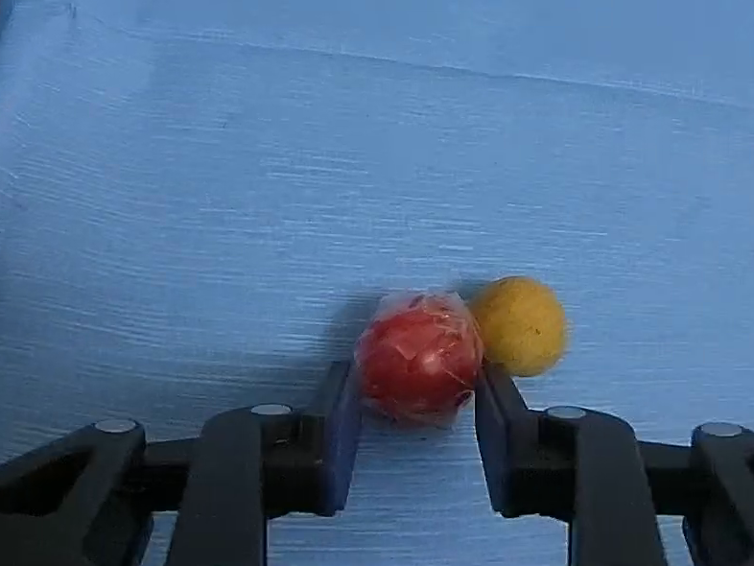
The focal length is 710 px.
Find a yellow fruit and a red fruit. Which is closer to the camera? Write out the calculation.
Yellow fruit: at (519, 317), depth ≈ 18.2 cm
Red fruit: at (418, 351), depth ≈ 14.9 cm
Comparison: 14.9 < 18.2
Closer: red fruit
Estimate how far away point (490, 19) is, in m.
0.264
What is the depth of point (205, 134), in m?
0.210
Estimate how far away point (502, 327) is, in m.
0.181
